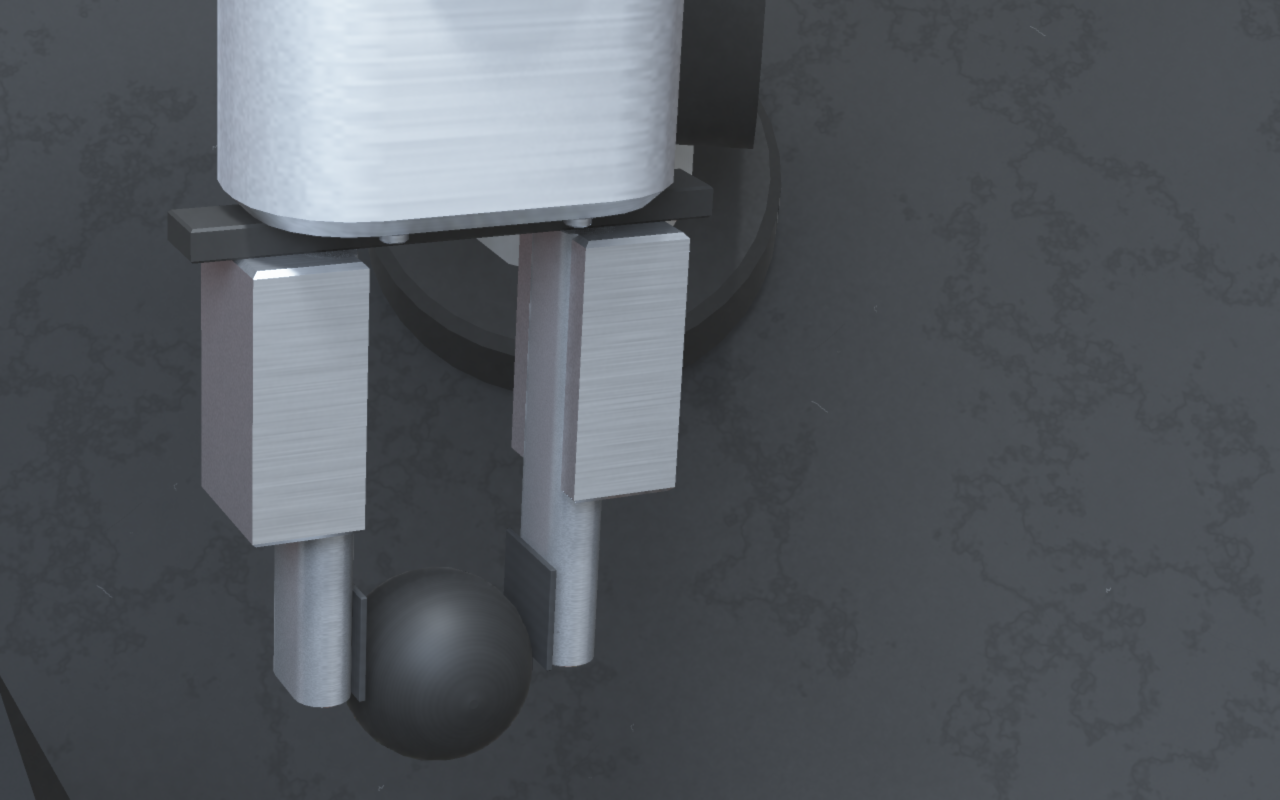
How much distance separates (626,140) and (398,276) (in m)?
0.46

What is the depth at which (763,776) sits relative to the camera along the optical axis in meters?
0.88

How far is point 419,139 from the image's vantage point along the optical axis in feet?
1.47

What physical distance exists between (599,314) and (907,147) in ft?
1.68

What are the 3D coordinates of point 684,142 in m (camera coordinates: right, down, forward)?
(0.013, -0.077, 0.818)

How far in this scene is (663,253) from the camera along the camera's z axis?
1.597ft

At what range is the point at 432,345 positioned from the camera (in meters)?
0.93

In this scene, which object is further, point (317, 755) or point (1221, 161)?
point (1221, 161)

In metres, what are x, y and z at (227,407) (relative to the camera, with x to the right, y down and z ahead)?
(-0.071, 0.001, 0.474)

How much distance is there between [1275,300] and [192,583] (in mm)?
384

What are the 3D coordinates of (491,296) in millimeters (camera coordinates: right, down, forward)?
(-49, -34, 911)

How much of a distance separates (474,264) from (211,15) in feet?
0.53

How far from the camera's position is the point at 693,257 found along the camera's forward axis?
91.9 centimetres

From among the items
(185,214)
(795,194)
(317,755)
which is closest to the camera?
(185,214)

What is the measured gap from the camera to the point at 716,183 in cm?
93.2

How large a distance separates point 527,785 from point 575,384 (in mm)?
405

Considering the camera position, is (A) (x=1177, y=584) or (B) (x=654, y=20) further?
(A) (x=1177, y=584)

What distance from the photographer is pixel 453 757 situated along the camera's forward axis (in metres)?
0.51

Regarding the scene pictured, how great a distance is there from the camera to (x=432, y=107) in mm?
448

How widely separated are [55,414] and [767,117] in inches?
10.37

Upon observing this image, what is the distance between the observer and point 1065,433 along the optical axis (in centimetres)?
93.1

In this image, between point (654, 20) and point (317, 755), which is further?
point (317, 755)

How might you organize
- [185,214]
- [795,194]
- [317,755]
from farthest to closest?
[795,194] > [317,755] > [185,214]
